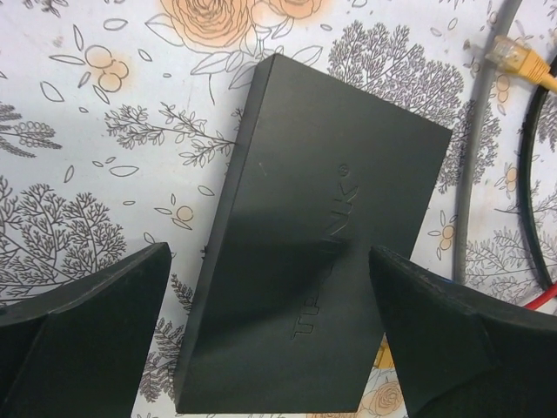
<question>Would a small pan to the right move the yellow plug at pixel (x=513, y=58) closer to the edge of the picture?</question>
<answer>no</answer>
<question>From the camera's view, if the gripper moved a little leftward, would the space between it and the yellow plug get smaller or larger?</question>
<answer>larger</answer>
